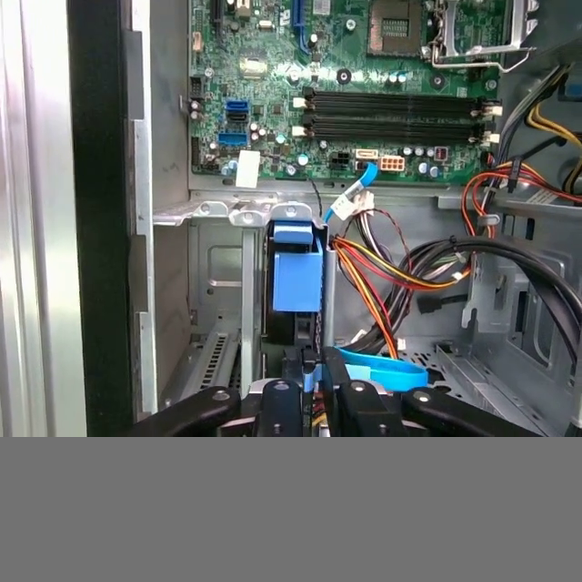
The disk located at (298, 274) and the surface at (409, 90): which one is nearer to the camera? the disk located at (298, 274)
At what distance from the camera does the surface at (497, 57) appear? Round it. 0.27 metres
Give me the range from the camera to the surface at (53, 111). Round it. 0.13 metres
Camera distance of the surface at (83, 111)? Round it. 0.13 metres
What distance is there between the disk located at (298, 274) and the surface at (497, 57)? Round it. 0.24 metres
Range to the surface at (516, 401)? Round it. 0.25 metres
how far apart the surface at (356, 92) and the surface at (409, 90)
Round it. 0.04 metres
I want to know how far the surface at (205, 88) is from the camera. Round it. 0.28 metres
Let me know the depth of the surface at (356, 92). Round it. 0.28 metres
